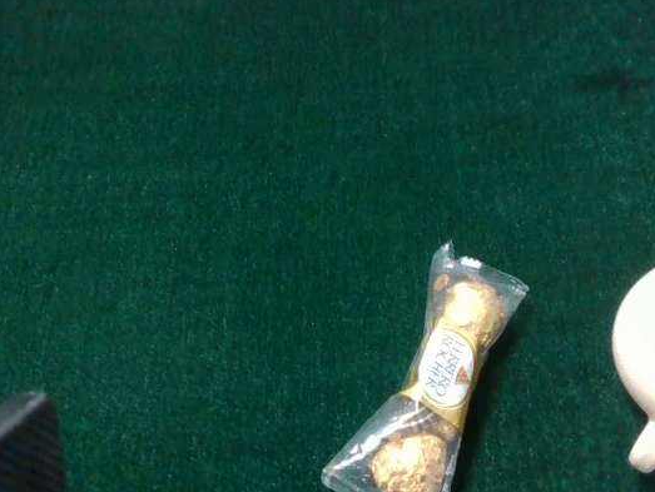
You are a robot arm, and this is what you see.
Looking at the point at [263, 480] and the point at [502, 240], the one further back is the point at [502, 240].
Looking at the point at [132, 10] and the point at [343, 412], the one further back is the point at [132, 10].
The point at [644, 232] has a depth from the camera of 41.9 centimeters.
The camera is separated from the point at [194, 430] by 37.2 centimeters.
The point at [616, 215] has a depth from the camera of 42.6 centimeters.
